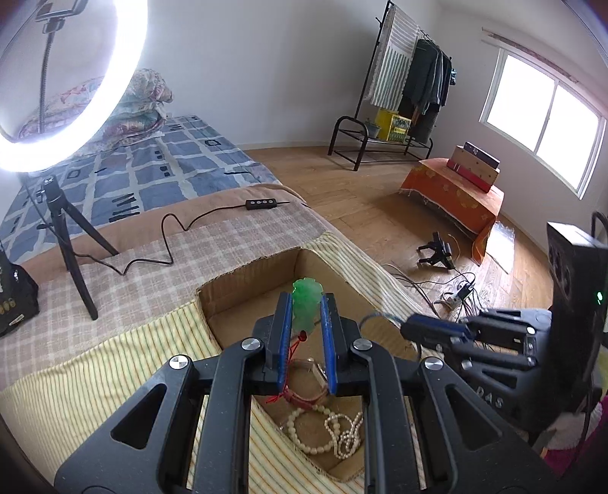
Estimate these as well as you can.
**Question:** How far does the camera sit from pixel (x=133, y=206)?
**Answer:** 43.4 cm

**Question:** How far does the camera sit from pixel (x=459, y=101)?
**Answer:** 212.6 cm

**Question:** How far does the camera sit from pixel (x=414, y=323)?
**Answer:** 15.7 cm

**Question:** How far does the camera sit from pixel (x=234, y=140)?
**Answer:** 153.1 cm

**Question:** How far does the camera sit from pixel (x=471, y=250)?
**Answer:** 122.9 cm

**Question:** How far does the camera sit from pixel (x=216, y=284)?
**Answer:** 25.5 cm

